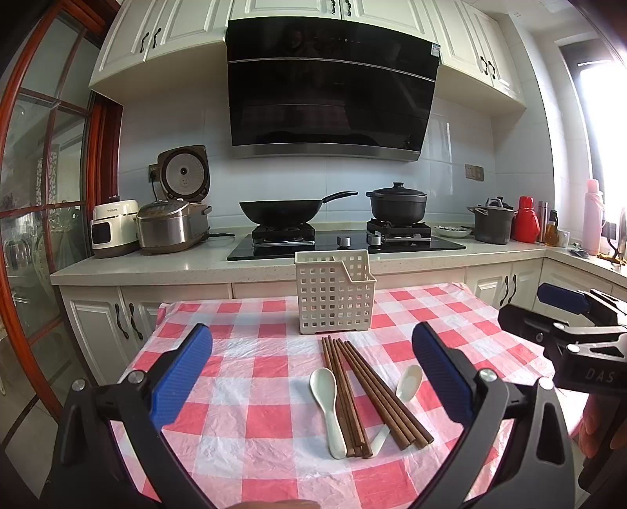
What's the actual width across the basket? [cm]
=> Around 14.4 centimeters.
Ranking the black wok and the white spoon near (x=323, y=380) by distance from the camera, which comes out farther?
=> The black wok.
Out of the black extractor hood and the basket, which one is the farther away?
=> The black extractor hood.
